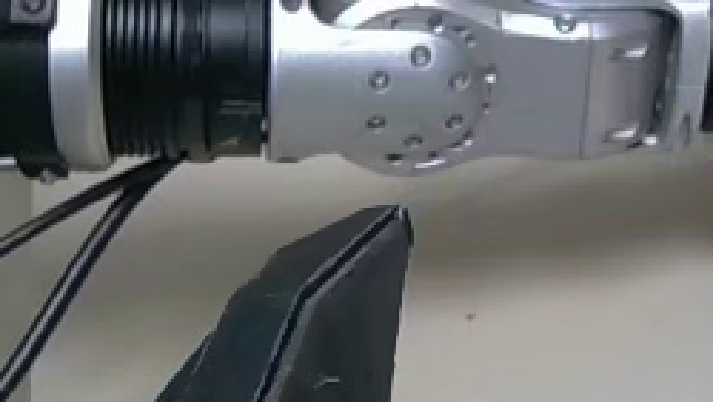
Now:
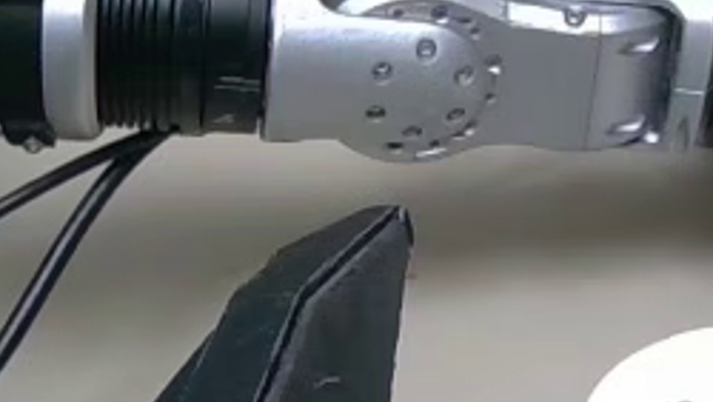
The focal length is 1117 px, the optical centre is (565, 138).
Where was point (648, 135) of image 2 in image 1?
moved
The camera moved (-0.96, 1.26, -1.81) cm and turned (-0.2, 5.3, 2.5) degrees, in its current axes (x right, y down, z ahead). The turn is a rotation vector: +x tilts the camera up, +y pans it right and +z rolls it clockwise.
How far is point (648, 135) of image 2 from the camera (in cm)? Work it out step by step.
In image 1: it moved, so can't triangulate
Estimated depth ≈ 29.7 cm
